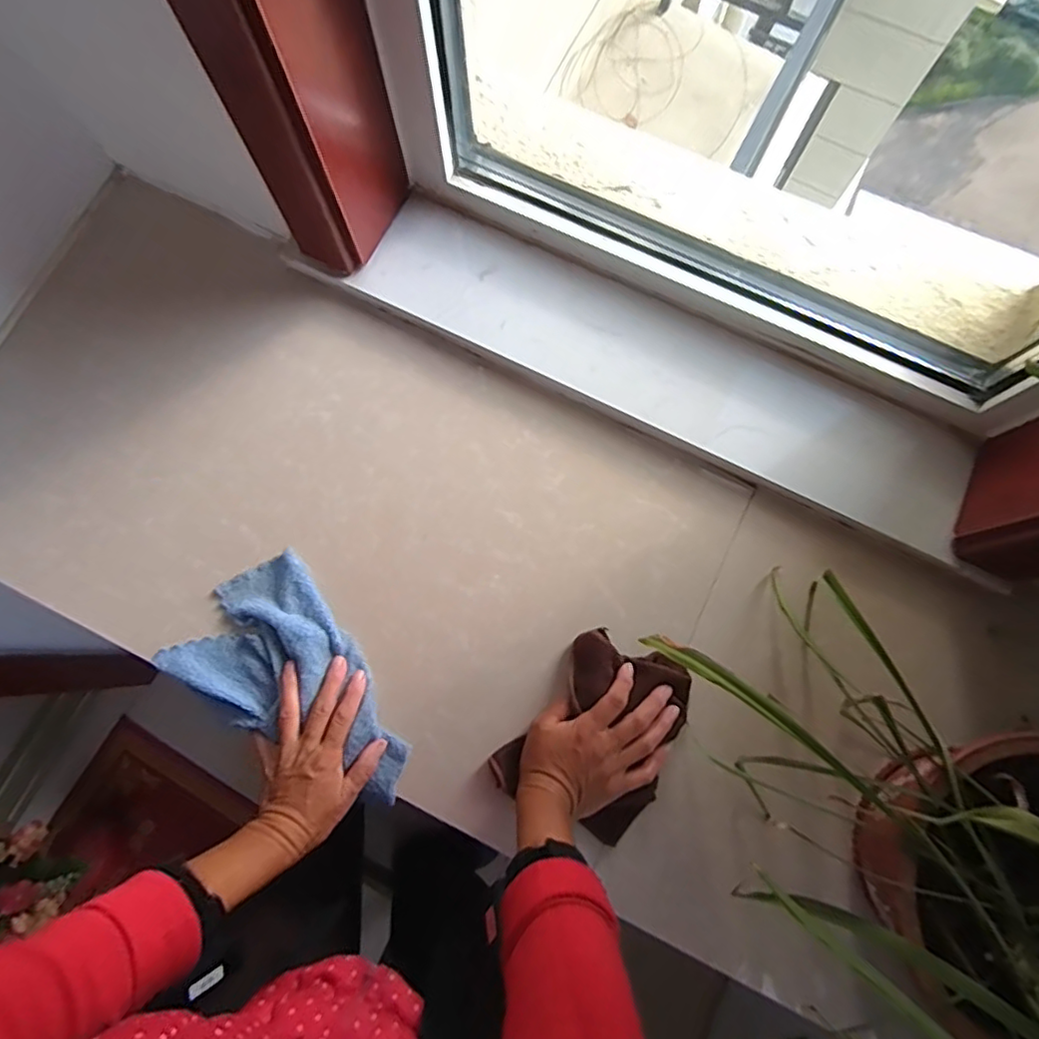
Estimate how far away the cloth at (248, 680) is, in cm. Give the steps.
Edge pixels: (163, 649), (391, 805)
Physical size: about 26.8 cm
Size in the image = sqrt((391 - 163)^2 + (805 - 649)^2) = 276 px
Focal length: about 610 px
Distance = focal length * physical size / size in the image = 610 * 26.8 / 276 = 59.2 cm
